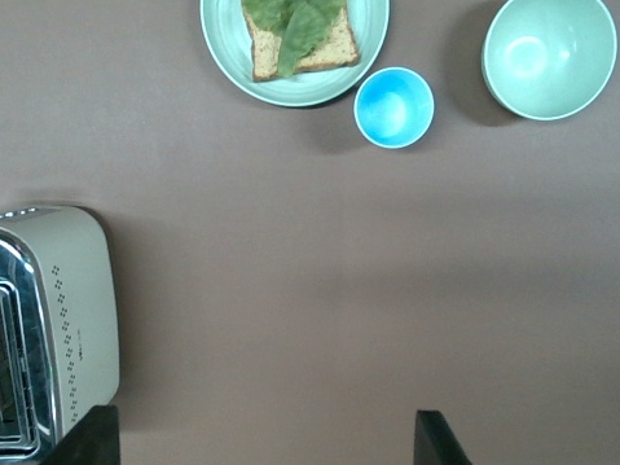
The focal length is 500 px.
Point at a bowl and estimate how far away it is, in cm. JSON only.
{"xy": [549, 51], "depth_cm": 54.1}
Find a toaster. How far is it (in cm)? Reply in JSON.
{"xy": [17, 280], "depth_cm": 42.0}
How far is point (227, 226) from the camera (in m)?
0.591
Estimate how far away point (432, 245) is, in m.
0.597
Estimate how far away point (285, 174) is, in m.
0.581
